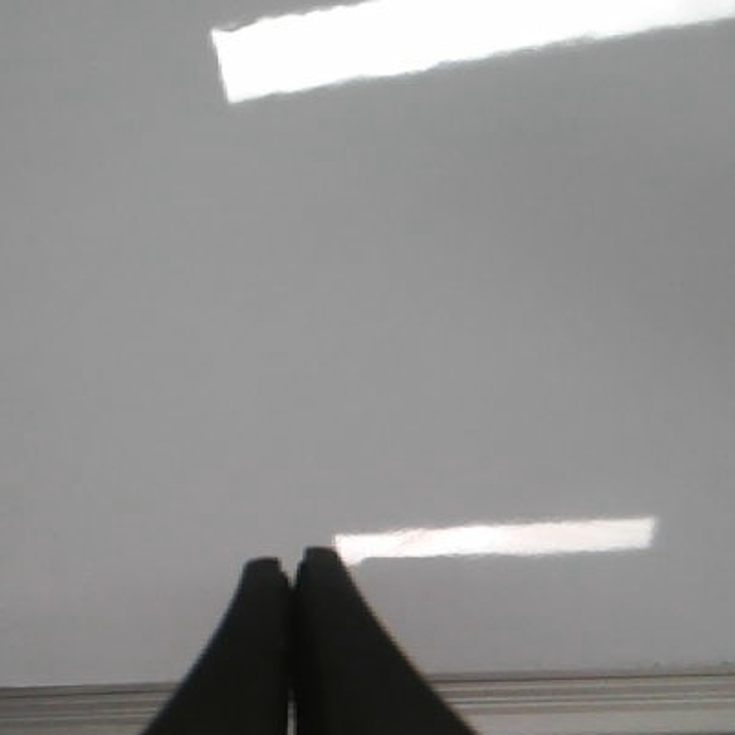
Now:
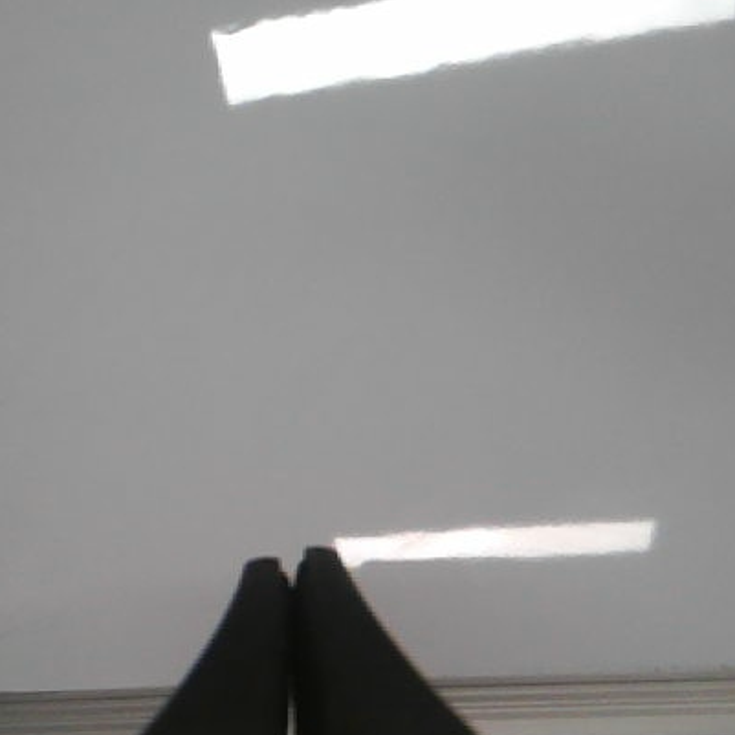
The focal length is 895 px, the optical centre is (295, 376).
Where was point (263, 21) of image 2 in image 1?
[263, 19]
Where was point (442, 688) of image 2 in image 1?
[439, 683]
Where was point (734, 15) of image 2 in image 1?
[734, 13]
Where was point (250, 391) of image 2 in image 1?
[251, 388]
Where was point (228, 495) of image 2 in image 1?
[228, 492]
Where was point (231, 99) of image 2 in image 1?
[231, 97]
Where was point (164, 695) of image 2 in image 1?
[167, 691]
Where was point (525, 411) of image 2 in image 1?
[525, 408]
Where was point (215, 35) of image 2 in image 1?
[215, 33]
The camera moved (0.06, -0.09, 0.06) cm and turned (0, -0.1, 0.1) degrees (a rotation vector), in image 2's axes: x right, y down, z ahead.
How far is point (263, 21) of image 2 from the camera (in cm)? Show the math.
Same point in image 1: (263, 19)
Lens distortion: small
Without the rotation = (263, 19) rotated by (0, 0.1, -0.1) degrees = (264, 19)
Parallax in y = 19 - 21 = -2 px, too small to triangulate
Depth by eye ≈ 29.3 cm
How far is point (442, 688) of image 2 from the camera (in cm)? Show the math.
Same point in image 1: (439, 683)
Lens distortion: small
Without the rotation = (439, 683) rotated by (0, 0.1, -0.1) degrees = (441, 683)
Parallax in y = 683 - 688 = -5 px, too small to triangulate
Depth by eye ≈ 25.3 cm
